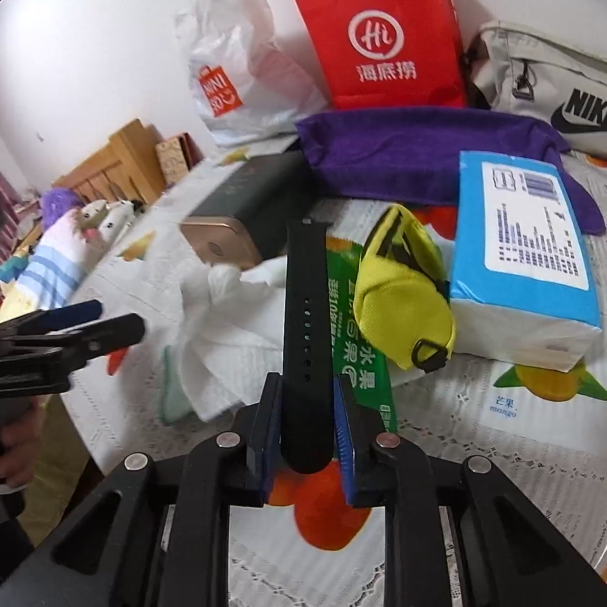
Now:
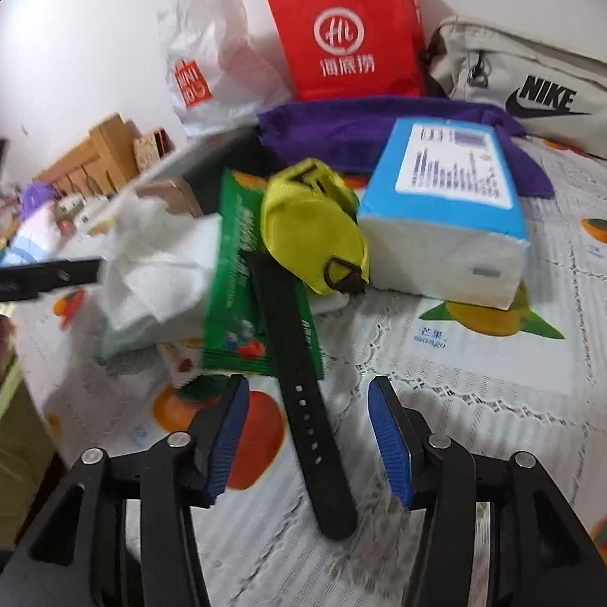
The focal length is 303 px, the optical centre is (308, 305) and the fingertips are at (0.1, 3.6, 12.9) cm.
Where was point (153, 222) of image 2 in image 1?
[228, 295]
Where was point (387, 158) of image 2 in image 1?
[467, 216]
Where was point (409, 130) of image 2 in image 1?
[480, 172]
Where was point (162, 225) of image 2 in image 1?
[238, 297]
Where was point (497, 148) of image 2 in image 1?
[566, 199]
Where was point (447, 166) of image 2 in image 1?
[528, 231]
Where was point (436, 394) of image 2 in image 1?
[507, 461]
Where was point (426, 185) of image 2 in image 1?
[514, 260]
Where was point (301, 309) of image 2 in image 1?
[382, 381]
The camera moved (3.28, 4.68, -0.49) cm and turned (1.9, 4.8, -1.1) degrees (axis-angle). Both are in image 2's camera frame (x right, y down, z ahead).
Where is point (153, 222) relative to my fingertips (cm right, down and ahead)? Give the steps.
In image 1: (228, 295)
Lens distortion: too large to triangulate
Estimated depth: about 14.5 cm
Right of the camera: about -8.4 cm
Down from the camera: about -4.5 cm
Offset = (right, down, depth) - fingertips = (-8.4, -4.5, 14.5) - (0.1, 3.6, 12.9) = (-8.5, -8.1, 1.6) cm
If I closed now, would that point be between the fingertips? no
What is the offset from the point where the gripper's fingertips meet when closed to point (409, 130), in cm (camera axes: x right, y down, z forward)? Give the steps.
In image 1: (480, 172)
Lens distortion: too large to triangulate
Estimated depth: about 19.8 cm
Right of the camera: about 7.9 cm
Down from the camera: about -13.7 cm
Offset = (right, down, depth) - fingertips = (7.9, -13.7, 19.8) - (0.1, 3.6, 12.9) = (7.8, -17.3, 6.9) cm
If I closed now, would that point be between the fingertips? no
